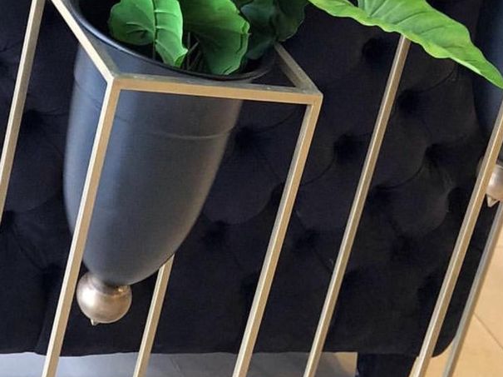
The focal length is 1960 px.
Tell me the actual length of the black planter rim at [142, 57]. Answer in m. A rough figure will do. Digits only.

0.2

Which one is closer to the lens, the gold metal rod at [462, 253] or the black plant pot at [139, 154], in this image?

black plant pot

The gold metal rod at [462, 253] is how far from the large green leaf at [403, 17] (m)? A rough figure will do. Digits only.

0.5

